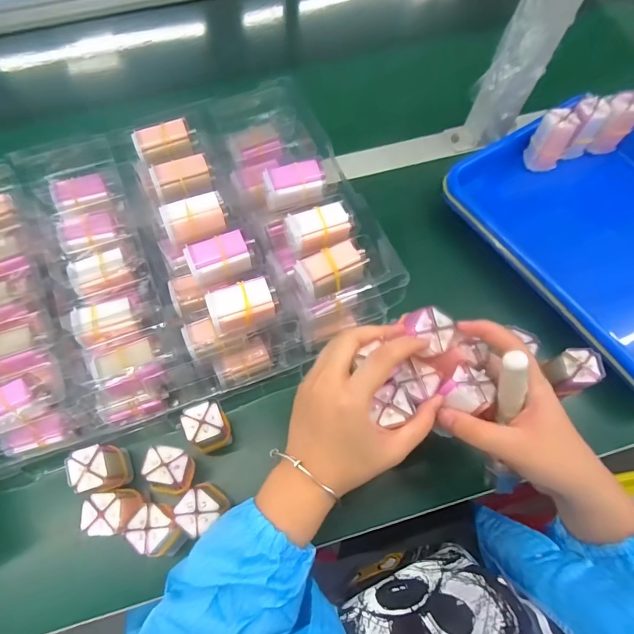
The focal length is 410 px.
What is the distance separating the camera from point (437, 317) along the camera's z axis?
12.69 inches

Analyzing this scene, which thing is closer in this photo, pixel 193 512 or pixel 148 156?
pixel 193 512

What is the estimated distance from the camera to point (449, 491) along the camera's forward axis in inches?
16.73

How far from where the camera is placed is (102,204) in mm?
439

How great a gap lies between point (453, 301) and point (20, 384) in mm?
492

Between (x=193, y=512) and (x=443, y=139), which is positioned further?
(x=443, y=139)

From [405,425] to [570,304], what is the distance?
0.863 feet

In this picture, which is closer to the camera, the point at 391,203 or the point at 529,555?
the point at 529,555

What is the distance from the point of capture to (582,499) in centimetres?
28.9

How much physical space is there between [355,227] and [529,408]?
218 millimetres

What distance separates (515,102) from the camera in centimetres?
51.4

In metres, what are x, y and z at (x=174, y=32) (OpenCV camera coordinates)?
(-0.751, -1.466, 2.266)

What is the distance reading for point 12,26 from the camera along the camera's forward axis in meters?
1.888

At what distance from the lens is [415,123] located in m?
0.722

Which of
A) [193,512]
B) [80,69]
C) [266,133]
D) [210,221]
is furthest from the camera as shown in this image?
[80,69]

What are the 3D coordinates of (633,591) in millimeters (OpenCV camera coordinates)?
(164, 144, 214)

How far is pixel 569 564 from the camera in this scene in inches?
9.93

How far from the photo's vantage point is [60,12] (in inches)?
77.05

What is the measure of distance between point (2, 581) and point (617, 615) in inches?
22.79

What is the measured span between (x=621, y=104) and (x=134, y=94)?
249.1 centimetres

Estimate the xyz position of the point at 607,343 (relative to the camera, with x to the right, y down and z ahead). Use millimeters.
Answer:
(285, 29, 427)

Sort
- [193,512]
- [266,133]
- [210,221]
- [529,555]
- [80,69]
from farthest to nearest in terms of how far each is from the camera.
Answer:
[80,69] → [266,133] → [210,221] → [193,512] → [529,555]
